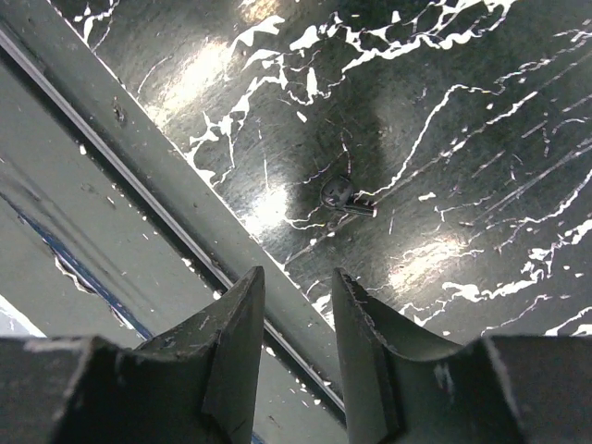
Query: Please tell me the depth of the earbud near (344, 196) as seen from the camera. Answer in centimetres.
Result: 18.9
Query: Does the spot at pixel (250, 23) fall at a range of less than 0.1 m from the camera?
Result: no
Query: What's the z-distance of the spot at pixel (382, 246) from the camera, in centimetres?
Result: 20.3
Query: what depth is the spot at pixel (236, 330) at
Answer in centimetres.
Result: 8.7
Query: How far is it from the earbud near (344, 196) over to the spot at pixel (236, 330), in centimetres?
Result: 11.6
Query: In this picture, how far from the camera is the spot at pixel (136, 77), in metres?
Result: 0.186
